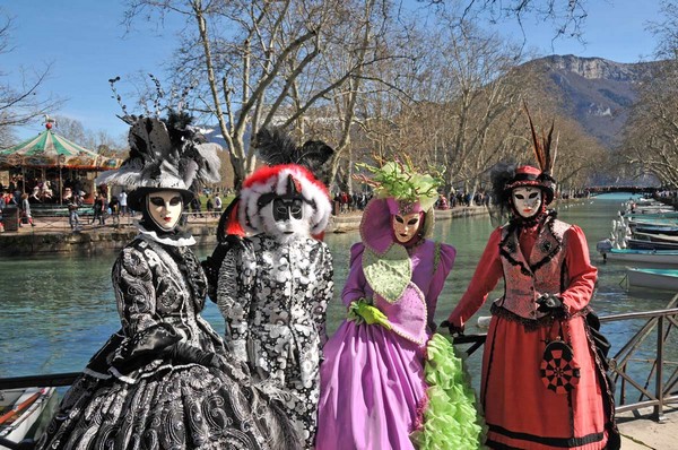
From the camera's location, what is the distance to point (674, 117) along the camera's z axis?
3391cm

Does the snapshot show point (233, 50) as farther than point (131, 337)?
Yes

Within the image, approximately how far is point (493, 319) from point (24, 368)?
8263mm

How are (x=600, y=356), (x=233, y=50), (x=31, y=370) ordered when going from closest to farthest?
1. (x=600, y=356)
2. (x=31, y=370)
3. (x=233, y=50)

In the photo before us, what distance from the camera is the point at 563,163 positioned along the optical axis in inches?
2554

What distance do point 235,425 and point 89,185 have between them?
33954 mm

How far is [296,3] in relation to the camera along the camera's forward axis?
55.7ft

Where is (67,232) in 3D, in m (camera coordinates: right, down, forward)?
(-9.64, 0.26, 20.62)

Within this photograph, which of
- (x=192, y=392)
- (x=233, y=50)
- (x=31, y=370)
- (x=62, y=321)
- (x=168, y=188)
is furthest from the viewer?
(x=233, y=50)

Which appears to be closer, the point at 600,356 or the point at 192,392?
the point at 192,392

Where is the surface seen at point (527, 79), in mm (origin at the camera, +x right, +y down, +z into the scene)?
(12561, -9694, 38812)

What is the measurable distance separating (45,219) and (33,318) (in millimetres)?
16259

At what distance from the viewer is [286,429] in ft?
7.22

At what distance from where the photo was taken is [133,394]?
2027 millimetres

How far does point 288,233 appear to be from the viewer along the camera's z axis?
2863 millimetres

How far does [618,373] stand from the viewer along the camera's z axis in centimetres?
385

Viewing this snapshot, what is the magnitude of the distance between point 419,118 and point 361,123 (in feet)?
9.77

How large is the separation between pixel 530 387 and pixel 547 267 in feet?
2.09

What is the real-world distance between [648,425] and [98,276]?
15.0 metres

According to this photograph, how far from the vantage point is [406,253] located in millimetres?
3297

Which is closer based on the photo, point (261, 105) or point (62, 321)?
point (62, 321)

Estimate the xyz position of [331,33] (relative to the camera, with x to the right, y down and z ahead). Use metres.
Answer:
(-0.19, -5.08, 15.43)

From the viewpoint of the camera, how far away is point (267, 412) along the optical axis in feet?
7.09
